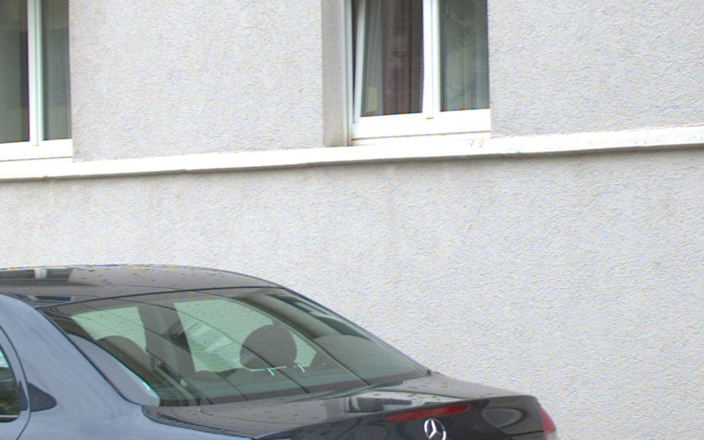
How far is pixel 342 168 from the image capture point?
1168cm

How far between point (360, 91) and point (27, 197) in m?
2.90

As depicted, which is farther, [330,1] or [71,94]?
[71,94]

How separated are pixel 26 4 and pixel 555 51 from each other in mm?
4959

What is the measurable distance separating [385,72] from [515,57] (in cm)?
142

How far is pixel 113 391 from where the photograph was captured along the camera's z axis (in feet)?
22.2

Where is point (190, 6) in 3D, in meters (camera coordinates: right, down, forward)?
(-0.93, -1.22, 12.59)

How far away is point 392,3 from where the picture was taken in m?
12.1

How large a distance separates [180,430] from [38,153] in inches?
298

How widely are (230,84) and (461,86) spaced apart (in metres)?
1.45

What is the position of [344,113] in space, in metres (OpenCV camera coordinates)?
(-0.04, -0.57, 11.76)

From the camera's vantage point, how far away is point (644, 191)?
33.5 ft

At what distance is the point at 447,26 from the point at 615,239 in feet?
5.56

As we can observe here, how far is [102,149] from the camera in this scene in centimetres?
1314

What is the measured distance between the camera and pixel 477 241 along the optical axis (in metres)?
11.0

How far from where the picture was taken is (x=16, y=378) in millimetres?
7044

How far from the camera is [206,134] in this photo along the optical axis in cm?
1254

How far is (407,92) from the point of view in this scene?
12.1m

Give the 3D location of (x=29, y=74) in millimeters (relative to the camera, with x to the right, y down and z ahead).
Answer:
(-2134, -958, 14540)
